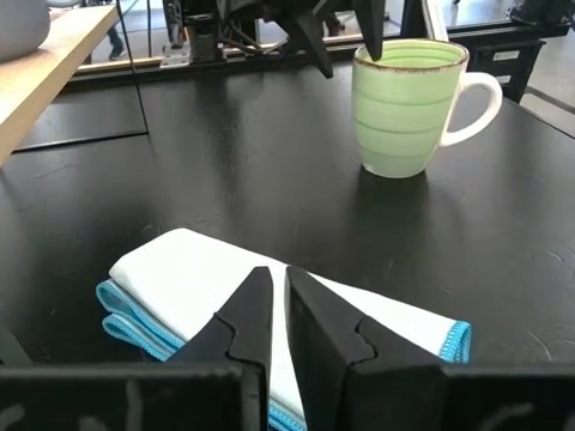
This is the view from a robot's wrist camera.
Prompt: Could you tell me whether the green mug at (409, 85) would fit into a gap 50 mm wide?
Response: No

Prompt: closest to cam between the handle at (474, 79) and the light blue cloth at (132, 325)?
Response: light blue cloth

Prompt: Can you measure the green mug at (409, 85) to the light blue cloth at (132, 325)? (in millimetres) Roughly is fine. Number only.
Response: 261

